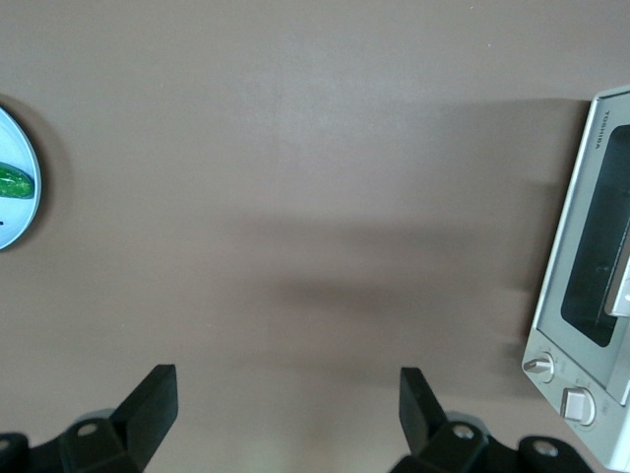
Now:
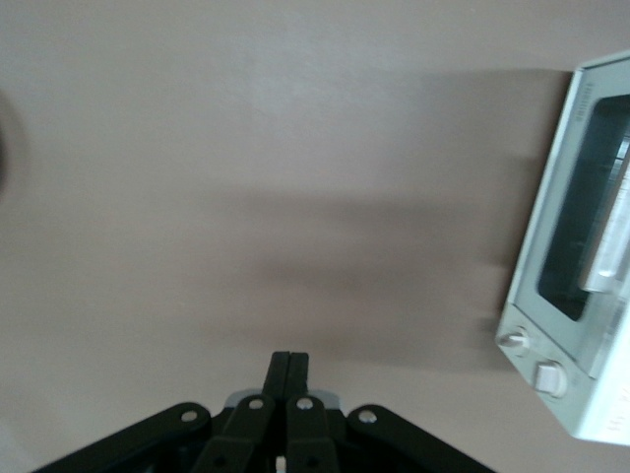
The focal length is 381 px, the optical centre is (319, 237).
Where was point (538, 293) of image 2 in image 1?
[563, 317]
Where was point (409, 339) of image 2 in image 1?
[433, 364]
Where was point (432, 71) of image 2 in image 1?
[451, 102]
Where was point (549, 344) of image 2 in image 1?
[576, 370]
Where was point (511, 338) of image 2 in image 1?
[537, 364]
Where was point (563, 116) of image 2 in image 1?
[582, 144]
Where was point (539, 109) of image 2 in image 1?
[558, 137]
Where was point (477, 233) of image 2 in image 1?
[499, 257]
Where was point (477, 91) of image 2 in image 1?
[496, 120]
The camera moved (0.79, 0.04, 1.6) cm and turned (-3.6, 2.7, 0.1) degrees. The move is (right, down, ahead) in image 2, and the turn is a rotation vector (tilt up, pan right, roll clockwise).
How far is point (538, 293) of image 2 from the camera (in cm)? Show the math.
In image 1: (563, 317)
Lens distortion: small
Without the rotation = (563, 317) rotated by (3.6, -2.7, -0.1) degrees = (536, 290)
Shift in y = 290 − 293 = -3 px, too small to triangulate
Estimated depth ≈ 45.7 cm
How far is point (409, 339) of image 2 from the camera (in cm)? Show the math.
In image 1: (433, 364)
Lens distortion: small
Without the rotation = (433, 364) rotated by (3.6, -2.7, -0.1) degrees = (412, 336)
Shift in x = 412 − 409 = 3 px, too small to triangulate
Estimated depth ≈ 55.8 cm
